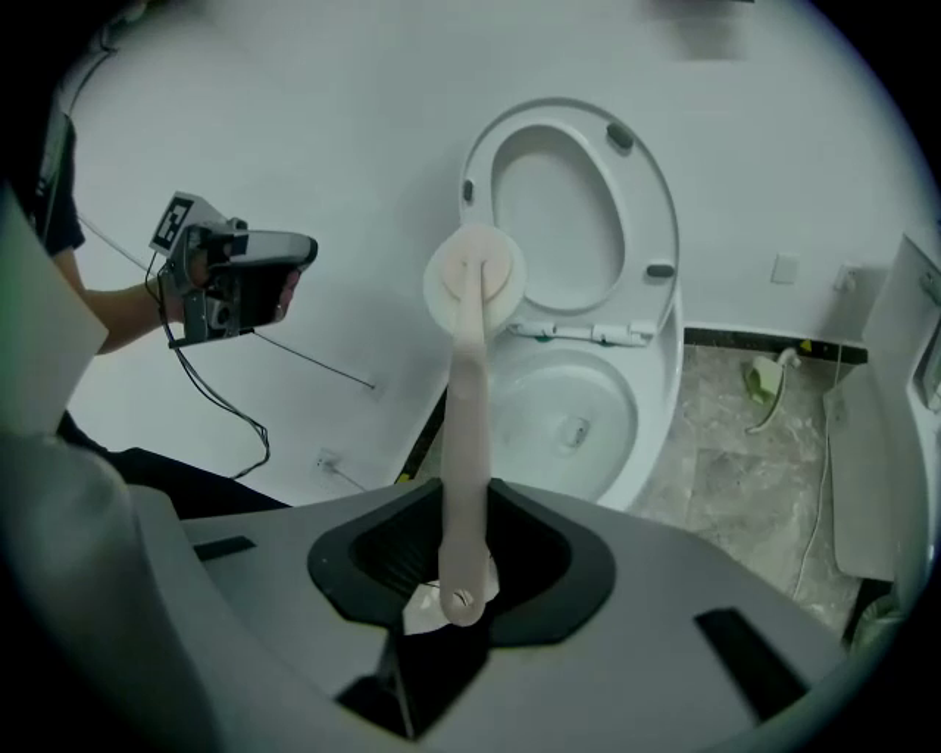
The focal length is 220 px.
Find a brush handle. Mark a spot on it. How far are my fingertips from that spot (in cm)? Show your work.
Where the fingertips would meet: at (456, 479), depth ≈ 10.7 cm
Brush handle: at (462, 555), depth ≈ 9.6 cm
Forward = object depth - fingertip depth = 9.6 - 10.7 = -1.1 cm
Right of the fingertips ≈ 0.3 cm
Down from the fingertips ≈ 4.0 cm
Straight-line distance = sqrt(forward^2 + right^2 + down^2) = sqrt((-1.1)^2 + 0.3^2 + 4.0^2) = 4.2 cm
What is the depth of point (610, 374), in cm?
39.4
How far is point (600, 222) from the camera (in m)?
0.270
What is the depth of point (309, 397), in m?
0.669
